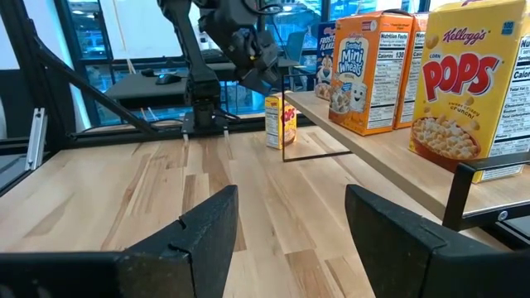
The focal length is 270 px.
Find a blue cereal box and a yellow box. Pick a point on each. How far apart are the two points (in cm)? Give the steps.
Blue cereal box: pixel (326, 27), depth: about 42.5 cm
Yellow box: pixel (273, 100), depth: about 60.6 cm
Offset in the image plane: about 11.7 cm
Depth offset = 60.6 - 42.5 = 18.1 cm
Total distance = sqrt(offset in the image plane^2 + depth offset^2) = sqrt(11.7^2 + 18.1^2) = 21.6 cm
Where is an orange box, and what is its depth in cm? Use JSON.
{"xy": [416, 40], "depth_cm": 27.0}
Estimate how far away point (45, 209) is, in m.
0.432
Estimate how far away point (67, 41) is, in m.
3.114
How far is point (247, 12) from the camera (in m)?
0.479
